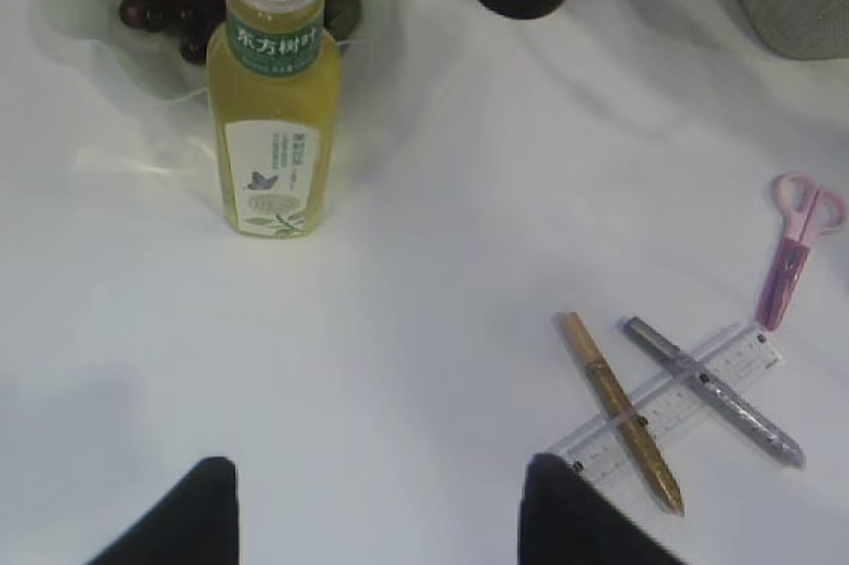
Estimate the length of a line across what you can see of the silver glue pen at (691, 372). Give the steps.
True size ≈ 13.2 cm
Endpoints: (629, 320), (805, 467)
Size in pixels = √((805 − 629)² + (467 − 320)²) = 229 px
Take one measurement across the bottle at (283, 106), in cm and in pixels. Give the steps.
True size ≈ 5.7 cm
Endpoints: (211, 106), (337, 106)
Size in pixels = 337 − 211 = 126 px
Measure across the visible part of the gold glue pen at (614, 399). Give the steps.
True size ≈ 13.0 cm
Endpoints: (565, 315), (682, 514)
Size in pixels = √((682 − 565)² + (514 − 315)²) = 231 px
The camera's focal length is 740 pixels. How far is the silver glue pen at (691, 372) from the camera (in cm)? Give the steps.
Depth = focal length × true size ÷ size in pixels = 740 × 13.2 ÷ 229 = 42.7 cm
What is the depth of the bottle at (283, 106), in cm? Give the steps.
Depth = focal length × true size ÷ size in pixels = 740 × 5.7 ÷ 126 = 33.5 cm
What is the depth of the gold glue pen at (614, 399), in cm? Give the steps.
Depth = focal length × true size ÷ size in pixels = 740 × 13.0 ÷ 231 = 41.6 cm
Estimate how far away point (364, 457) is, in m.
0.415
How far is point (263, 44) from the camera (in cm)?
30.1
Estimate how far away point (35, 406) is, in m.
0.402
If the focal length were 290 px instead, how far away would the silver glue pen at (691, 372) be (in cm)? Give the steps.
Depth = focal length × true size ÷ size in pixels = 290 × 13.2 ÷ 229 = 16.7 cm
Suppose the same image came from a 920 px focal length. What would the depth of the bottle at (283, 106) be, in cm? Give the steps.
Depth = focal length × true size ÷ size in pixels = 920 × 5.7 ÷ 126 = 41.6 cm
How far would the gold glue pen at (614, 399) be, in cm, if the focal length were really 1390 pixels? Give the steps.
Depth = focal length × true size ÷ size in pixels = 1390 × 13.0 ÷ 231 = 78.2 cm
